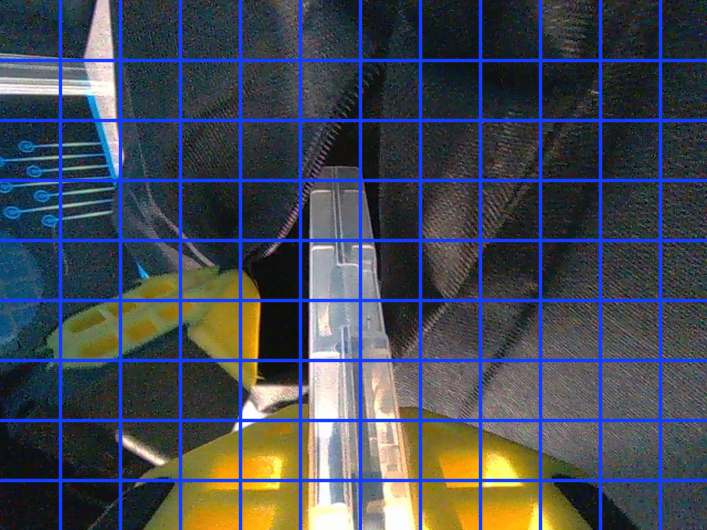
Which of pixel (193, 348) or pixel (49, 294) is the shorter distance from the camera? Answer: Pixel (193, 348).
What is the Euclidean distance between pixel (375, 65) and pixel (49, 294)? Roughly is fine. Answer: ~68cm.
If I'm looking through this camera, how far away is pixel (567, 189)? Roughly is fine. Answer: ~9cm.
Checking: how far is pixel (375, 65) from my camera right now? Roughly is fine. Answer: ~10cm.
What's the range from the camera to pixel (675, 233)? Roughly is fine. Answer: ~8cm.
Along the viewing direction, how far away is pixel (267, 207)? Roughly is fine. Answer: ~14cm.
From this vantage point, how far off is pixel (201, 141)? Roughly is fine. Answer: ~15cm.
